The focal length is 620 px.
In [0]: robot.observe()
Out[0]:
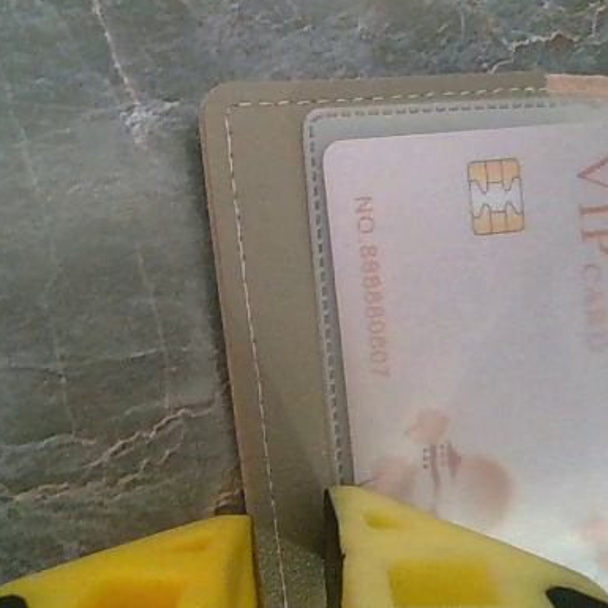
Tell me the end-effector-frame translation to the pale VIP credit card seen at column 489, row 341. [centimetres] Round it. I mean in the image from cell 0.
3 right; 2 up; 2 forward

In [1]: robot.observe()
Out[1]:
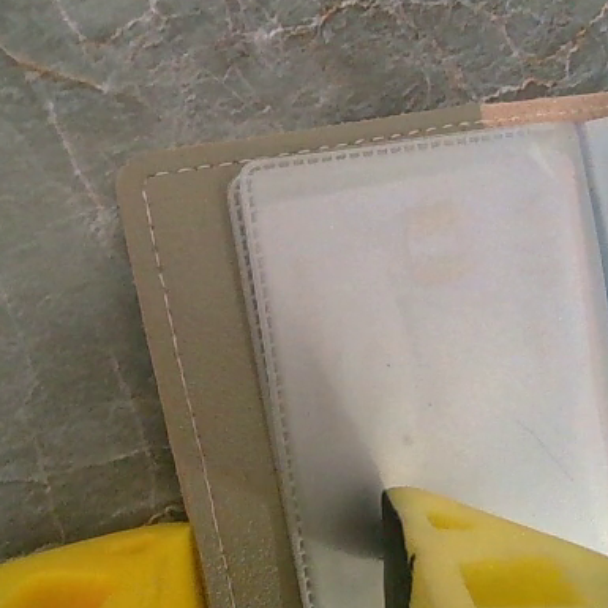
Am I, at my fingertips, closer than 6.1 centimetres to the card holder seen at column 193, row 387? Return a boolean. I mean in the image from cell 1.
true

